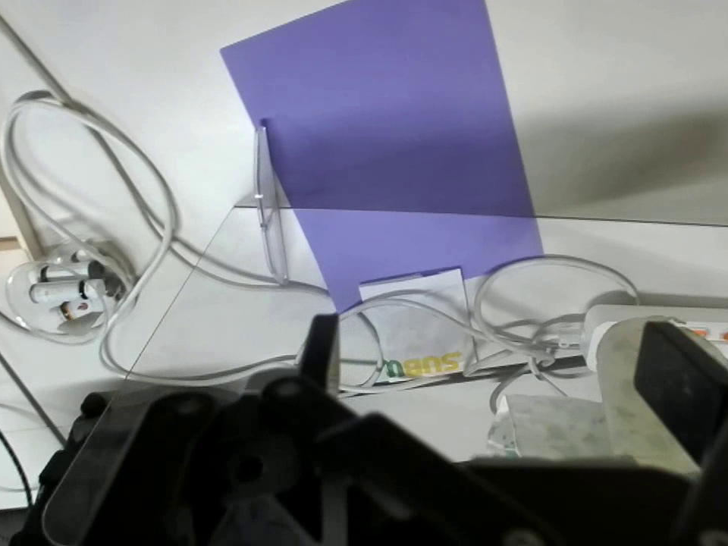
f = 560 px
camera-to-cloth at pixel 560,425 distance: 39.0 centimetres
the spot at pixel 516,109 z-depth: 55.6 centimetres
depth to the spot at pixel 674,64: 51.8 centimetres
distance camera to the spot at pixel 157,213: 66.1 centimetres
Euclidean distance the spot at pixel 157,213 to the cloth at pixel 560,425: 49.9 centimetres
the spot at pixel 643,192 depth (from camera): 58.5 centimetres
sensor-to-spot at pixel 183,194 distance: 64.5 centimetres
